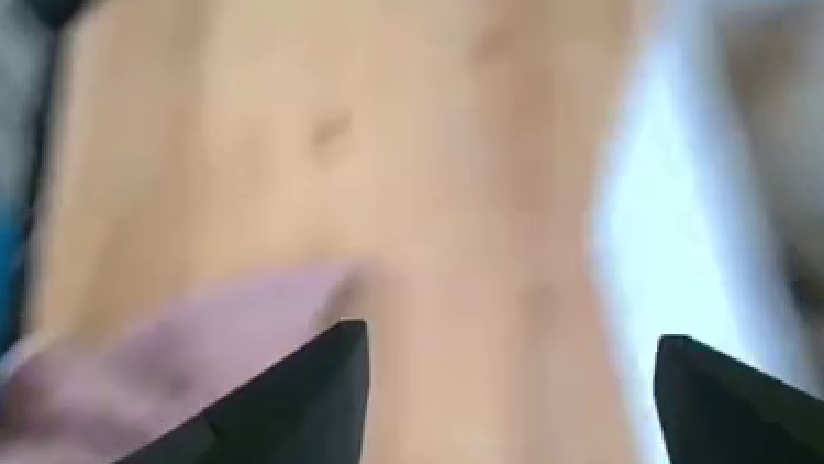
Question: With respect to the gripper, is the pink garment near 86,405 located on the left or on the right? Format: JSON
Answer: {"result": "left"}

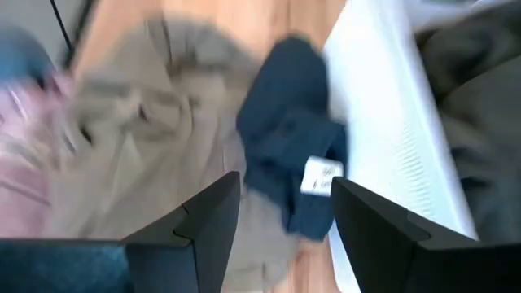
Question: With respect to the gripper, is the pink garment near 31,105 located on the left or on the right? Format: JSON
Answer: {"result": "left"}

